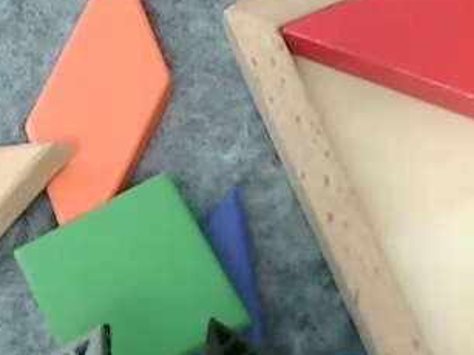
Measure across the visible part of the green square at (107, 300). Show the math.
Physical size ≈ 3.5 cm
Opposite edges: (51, 332), (208, 245)
Size in the image = √((208 − 51)² + (332 − 245)²) = 179 px
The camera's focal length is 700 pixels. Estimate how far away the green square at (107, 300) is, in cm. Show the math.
Distance from the camera = focal length × physical size ÷ size in the image = 700 × 3.5 ÷ 179 = 13.7 cm
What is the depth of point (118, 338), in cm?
13.5
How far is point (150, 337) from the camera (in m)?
0.134
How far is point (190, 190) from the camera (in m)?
0.159
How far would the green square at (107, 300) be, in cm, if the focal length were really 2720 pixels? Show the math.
Distance from the camera = focal length × physical size ÷ size in the image = 2720 × 3.5 ÷ 179 = 53.2 cm
